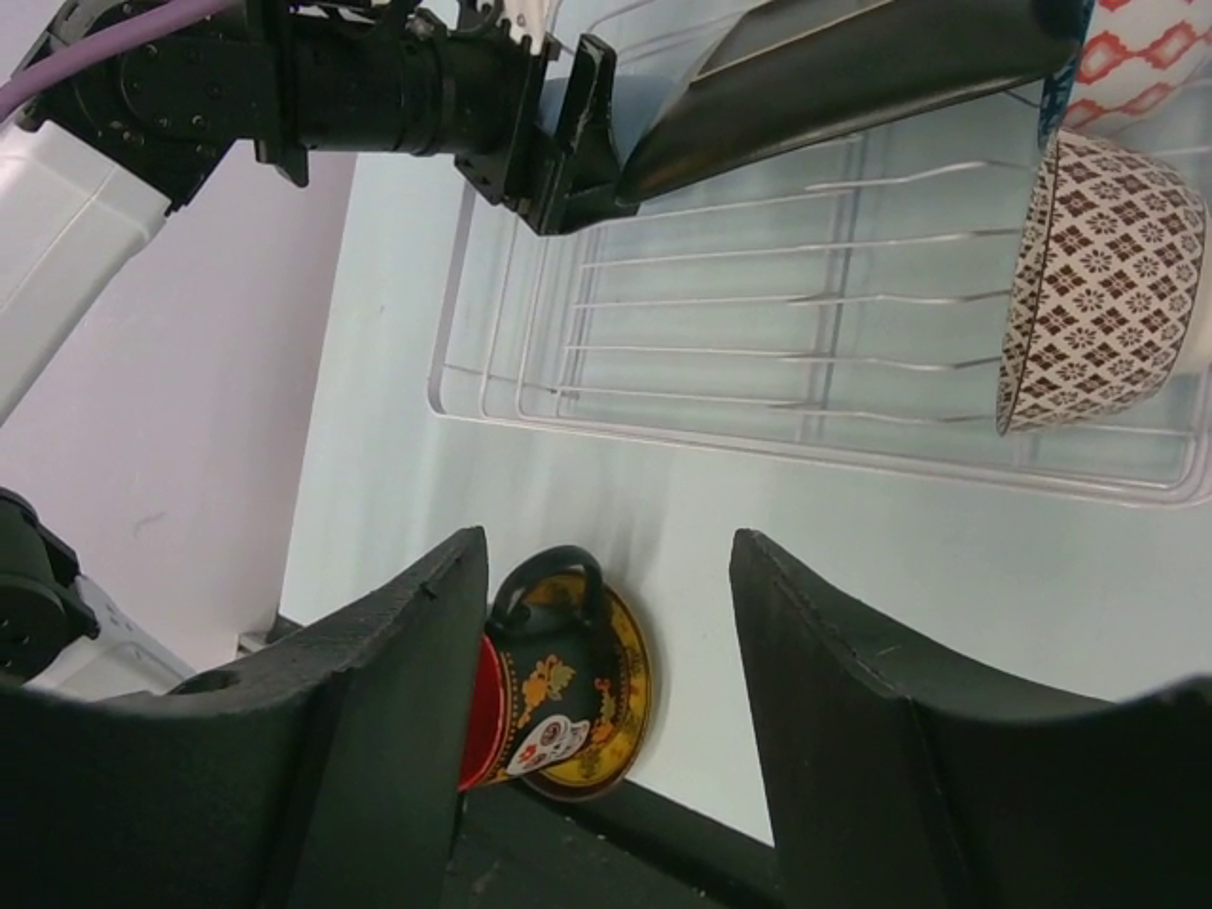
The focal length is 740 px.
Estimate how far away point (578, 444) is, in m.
0.537
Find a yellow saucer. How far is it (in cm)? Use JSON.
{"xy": [633, 686], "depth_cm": 46.5}
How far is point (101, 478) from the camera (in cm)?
71.2
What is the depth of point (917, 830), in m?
0.061
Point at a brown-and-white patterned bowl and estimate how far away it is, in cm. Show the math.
Position in the image: (1101, 285)
Endpoints: (1077, 421), (1131, 151)
Size in pixels = sqrt((1131 - 1077)^2 + (421 - 151)^2) = 275 px
Actual size ≈ 9.6 cm
Depth = focal length * actual size / size in pixels = 740 * 9.6 / 275 = 25.8 cm
